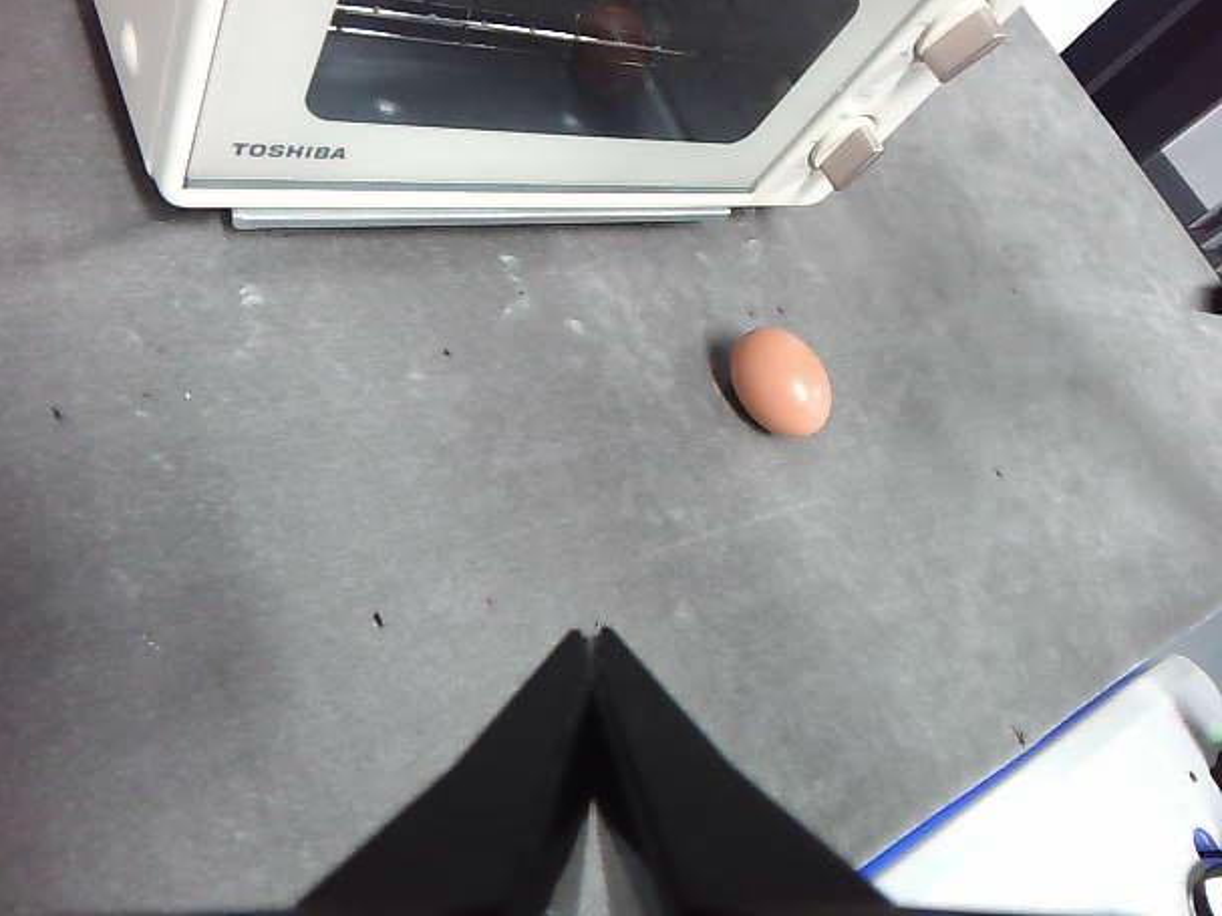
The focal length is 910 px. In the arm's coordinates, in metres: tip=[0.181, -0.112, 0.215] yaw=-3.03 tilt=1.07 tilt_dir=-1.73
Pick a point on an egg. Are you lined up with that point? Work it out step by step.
Egg: pixel (780, 377)
Going straight down, the gripper lands at: (297, 911)
Gap right in the picture ≈ 0.180 m
Gap up in the picture ≈ 0.243 m
Picture right, in the arm's axes = (cos(yaw), sin(yaw)) = (cos(-3.03), sin(-3.03)) = (-0.994, -0.111)
Picture up, in the arm's axes = (-sin(yaw), cos(yaw)) = (0.111, -0.994)
Move = gap right × picture right + gap up × picture up = 0.180 × (-0.994, -0.111) + 0.243 × (0.111, -0.994) = (-0.152, -0.262) m
Goal = tip + move = (0.181, -0.112) + (-0.152, -0.262) = (0.029, -0.374) m
Distance to move = √((-0.152)² + (-0.262)²) = 0.303 m
Lined up (within 0.02 m)? 0.303 ≥ 0.02, so no
